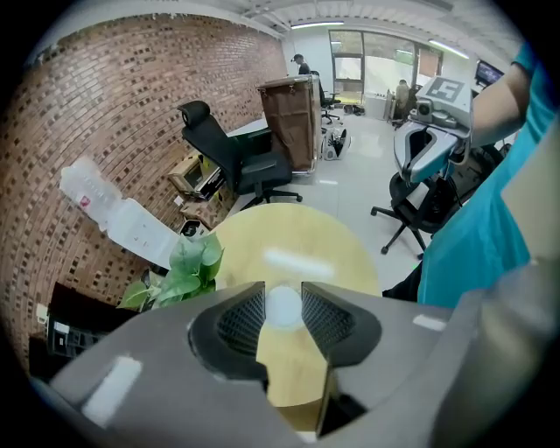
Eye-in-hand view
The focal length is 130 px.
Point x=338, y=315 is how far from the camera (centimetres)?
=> Estimated at 6.6 centimetres.
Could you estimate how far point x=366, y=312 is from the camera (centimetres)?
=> 5.4 centimetres.
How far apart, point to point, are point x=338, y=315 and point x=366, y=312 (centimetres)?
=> It comes to 1.8 centimetres.
